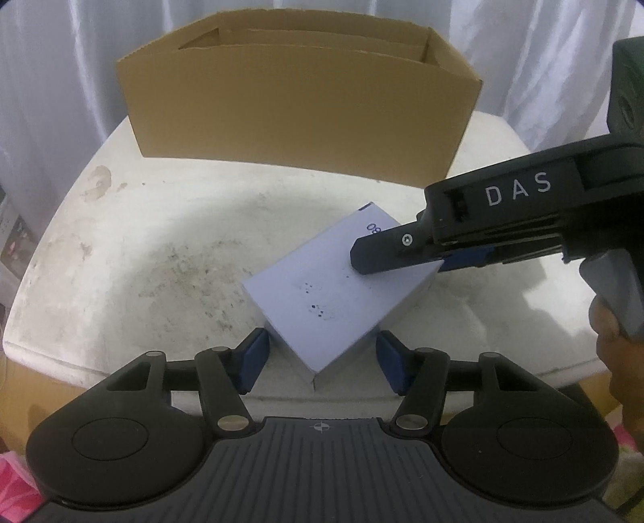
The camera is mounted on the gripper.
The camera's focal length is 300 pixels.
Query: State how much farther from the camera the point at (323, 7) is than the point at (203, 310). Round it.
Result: about 0.18 m
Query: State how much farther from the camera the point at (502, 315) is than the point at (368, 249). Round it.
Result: about 0.04 m
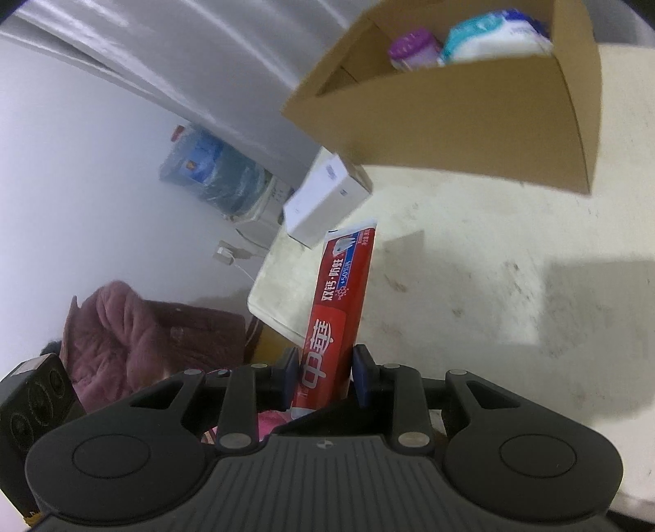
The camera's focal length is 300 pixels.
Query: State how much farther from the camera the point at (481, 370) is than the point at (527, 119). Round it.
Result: about 0.04 m
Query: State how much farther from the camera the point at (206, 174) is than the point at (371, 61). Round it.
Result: about 0.65 m
